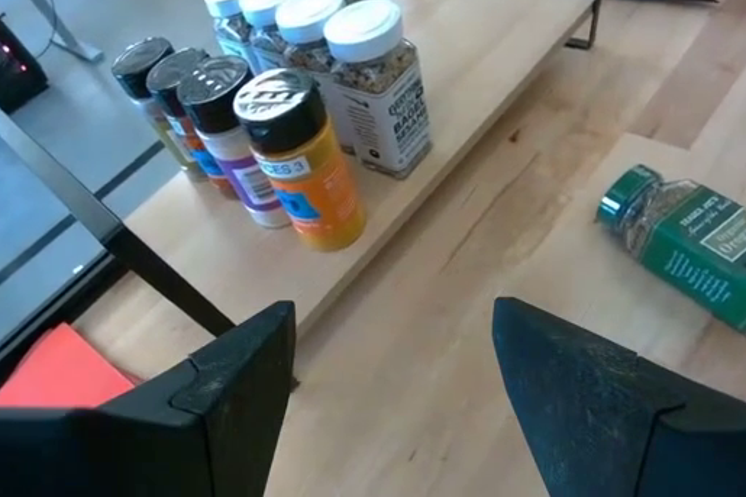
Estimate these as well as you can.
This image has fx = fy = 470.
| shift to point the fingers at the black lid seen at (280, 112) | 42 millimetres to the left / 36 millimetres up |
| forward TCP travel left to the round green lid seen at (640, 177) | 184 millimetres |
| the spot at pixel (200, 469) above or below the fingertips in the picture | below |
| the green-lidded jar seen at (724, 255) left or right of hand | right |
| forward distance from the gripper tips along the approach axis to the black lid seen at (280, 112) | 136 millimetres |
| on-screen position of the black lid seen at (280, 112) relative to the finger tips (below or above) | above |
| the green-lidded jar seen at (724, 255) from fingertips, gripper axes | 185 millimetres to the right / 34 millimetres down / 127 millimetres forward |
